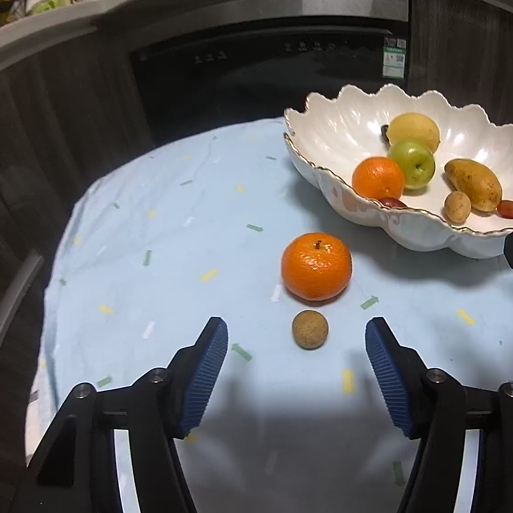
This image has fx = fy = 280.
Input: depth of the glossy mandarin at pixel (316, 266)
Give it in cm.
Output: 16
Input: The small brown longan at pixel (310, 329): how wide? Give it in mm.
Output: 21
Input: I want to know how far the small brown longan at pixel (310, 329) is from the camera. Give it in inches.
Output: 6
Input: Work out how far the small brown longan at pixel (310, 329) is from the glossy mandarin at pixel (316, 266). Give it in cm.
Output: 4
